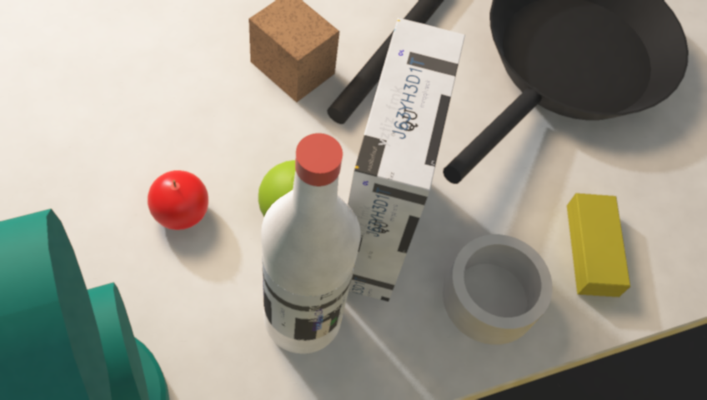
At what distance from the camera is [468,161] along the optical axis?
2.500 feet

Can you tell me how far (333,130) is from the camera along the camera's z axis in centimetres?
85.0

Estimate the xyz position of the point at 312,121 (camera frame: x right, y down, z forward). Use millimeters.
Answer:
(-46, -89, 853)

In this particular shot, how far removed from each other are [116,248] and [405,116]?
0.345 meters

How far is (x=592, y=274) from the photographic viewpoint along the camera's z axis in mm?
758

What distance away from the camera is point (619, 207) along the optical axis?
836mm

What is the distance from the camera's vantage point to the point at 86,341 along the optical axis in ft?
1.162

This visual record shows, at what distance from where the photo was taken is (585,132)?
0.881m

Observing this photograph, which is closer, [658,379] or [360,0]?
[360,0]

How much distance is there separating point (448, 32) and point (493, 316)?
0.265 metres

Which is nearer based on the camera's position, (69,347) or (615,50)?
(69,347)

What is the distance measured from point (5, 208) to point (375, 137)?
420 millimetres

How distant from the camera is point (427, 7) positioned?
3.013 ft

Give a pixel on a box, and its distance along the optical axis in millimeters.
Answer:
[293, 47], 805 millimeters

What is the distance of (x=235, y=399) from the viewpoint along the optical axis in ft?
2.289

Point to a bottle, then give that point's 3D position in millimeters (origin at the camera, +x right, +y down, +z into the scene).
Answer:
(308,251), at (-32, 37, 545)

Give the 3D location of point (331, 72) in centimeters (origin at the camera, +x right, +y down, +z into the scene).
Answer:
(-2.6, -14.7, 87.7)

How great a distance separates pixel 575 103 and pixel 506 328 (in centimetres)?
32.4

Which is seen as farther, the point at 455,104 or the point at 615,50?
the point at 615,50
